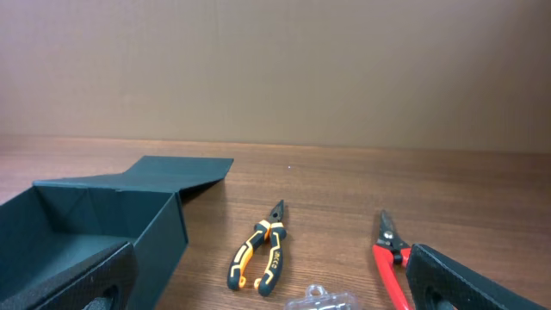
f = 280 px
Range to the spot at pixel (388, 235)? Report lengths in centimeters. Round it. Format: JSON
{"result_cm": 35}

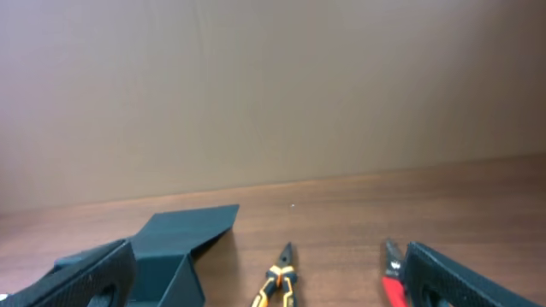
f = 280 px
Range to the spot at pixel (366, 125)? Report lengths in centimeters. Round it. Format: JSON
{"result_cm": 60}

